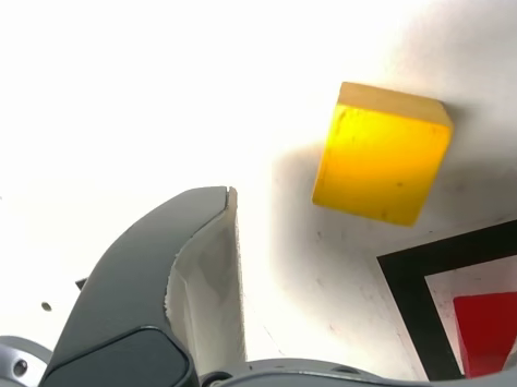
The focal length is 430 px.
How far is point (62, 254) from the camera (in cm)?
28.1
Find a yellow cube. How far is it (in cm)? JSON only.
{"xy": [381, 150], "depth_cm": 15.0}
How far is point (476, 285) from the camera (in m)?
0.21
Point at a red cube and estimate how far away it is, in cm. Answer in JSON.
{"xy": [492, 329], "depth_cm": 19.1}
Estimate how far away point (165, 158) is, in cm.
22.4
